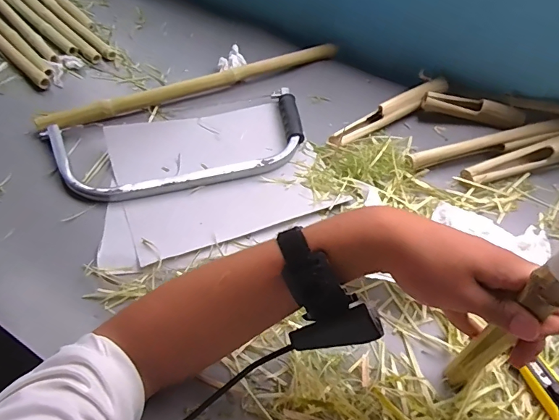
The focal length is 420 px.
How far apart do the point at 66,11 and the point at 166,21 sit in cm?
17.1

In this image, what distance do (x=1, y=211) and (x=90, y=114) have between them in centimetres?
17.7

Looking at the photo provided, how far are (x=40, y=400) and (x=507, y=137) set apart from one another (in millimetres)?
623

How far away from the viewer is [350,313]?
31.9cm

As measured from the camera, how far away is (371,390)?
0.387 metres

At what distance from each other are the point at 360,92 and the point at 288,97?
14.7 centimetres

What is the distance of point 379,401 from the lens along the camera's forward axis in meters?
0.383

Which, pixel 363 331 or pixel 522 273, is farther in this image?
pixel 363 331

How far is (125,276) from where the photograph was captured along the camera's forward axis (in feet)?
1.501

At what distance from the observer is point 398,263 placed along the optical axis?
0.293 metres

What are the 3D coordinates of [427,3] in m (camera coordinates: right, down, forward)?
(0.229, -0.319, 0.643)

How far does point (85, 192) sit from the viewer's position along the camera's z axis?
0.511m

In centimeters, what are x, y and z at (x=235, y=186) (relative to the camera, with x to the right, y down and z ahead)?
(-5.7, -3.1, 54.1)

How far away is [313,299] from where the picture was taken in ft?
1.054

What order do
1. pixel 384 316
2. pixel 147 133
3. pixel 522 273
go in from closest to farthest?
pixel 522 273
pixel 384 316
pixel 147 133

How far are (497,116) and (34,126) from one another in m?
0.669

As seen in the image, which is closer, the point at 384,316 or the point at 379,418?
the point at 379,418

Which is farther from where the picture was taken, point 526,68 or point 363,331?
point 526,68

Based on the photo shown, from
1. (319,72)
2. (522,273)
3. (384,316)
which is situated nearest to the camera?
(522,273)

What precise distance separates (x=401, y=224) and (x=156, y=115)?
45.2cm

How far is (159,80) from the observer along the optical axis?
690mm

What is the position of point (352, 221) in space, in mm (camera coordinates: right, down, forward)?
(52, 9, 297)

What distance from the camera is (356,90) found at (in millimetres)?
718
